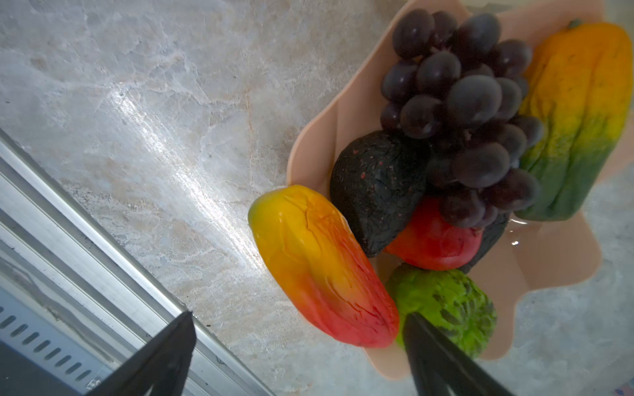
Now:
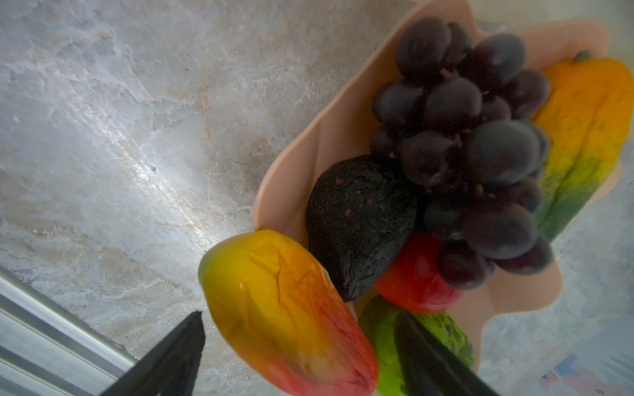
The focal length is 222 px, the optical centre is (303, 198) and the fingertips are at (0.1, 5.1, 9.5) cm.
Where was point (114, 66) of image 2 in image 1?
[184, 79]
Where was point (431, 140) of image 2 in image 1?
[421, 101]
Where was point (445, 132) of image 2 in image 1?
[433, 94]
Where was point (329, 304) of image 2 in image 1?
[348, 243]
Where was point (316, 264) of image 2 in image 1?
[336, 211]
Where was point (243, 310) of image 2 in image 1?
[281, 237]
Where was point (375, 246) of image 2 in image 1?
[387, 201]
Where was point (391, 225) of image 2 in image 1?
[401, 184]
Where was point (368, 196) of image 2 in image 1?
[379, 159]
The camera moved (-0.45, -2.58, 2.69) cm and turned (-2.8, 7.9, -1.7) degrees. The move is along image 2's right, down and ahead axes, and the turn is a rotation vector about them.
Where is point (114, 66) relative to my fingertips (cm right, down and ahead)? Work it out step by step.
Same point in image 1: (184, 79)
Lens distortion: small
Without the rotation = (184, 79) rotated by (2.8, -7.9, 1.7) degrees = (141, 48)
Disparity in x = 141 - 114 = 27 px
Pixels from centre = 141 - 303 = -162 px
Depth = (focal length · move right - pixels from centre · move ahead) / disparity = (222 · (-0.45) - (-162) · 2.69) / 27 = (-99.9 - (-435.78)) / 27 = 335.88 / 27 = 12.4 cm
Right of the camera ≈ -10.5 cm
Down from the camera ≈ -6.9 cm
Offset = (right, down, depth) - fingertips = (-10.5, -6.9, 12.4) - (0.1, 5.1, 9.5) = (-10.6, -12.0, 2.9) cm
Is that point where the fingertips would close? no
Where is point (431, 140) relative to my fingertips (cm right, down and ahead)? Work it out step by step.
Same point in image 1: (421, 101)
Lens distortion: small, but non-square pixels can throw off triangulation
Depth ≈ 8.0 cm
Right of the camera ≈ 4.6 cm
Down from the camera ≈ -1.9 cm
Offset = (right, down, depth) - fingertips = (4.6, -1.9, 8.0) - (0.1, 5.1, 9.5) = (4.5, -7.0, -1.5) cm
Is that point where the fingertips would close? no
